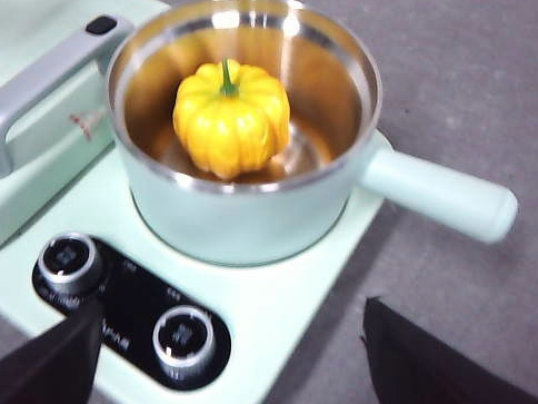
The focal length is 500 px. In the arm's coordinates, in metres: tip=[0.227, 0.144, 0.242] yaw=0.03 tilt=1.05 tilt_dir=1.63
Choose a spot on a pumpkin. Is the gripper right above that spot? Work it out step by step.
Pumpkin: at (232, 118)
Where the gripper would land: below the image
Offset right in the image ~ -0.005 m
Offset up in the image ~ 0.183 m
Image right, in the arm's axes = (cos(yaw), sin(yaw)) = (cos(0.03), sin(0.03)) = (1.000, 0.030)
Image up, in the arm's axes = (-sin(yaw), cos(yaw)) = (-0.030, 1.000)
Move = offset right * image right + offset up * image up = -0.005 * (1.000, 0.030) + 0.183 * (-0.030, 1.000) = (-0.010, 0.183) m
New position = tip + move = (0.227, 0.144) + (-0.010, 0.183) = (0.217, 0.327) m
Distance to move = sqrt((-0.010)**2 + 0.183**2) = 0.183 m
Lined up (within 0.02 m)? 0.183 >= 0.02, so no
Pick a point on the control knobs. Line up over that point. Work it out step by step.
Control knobs: at (183, 336)
Where the gripper would land: below the image
Offset right in the image ~ -0.032 m
Offset up in the image ~ 0.056 m
Image right, in the arm's axes = (cos(yaw), sin(yaw)) = (cos(0.03), sin(0.03)) = (1.000, 0.030)
Image up, in the arm's axes = (-sin(yaw), cos(yaw)) = (-0.030, 1.000)
Move = offset right * image right + offset up * image up = -0.032 * (1.000, 0.030) + 0.056 * (-0.030, 1.000) = (-0.034, 0.055) m
New position = tip + move = (0.227, 0.144) + (-0.034, 0.055) = (0.193, 0.199) m
Distance to move = sqrt((-0.034)**2 + 0.055**2) = 0.065 m
Lined up before the move (within 0.02 m)? 0.065 >= 0.02, so no
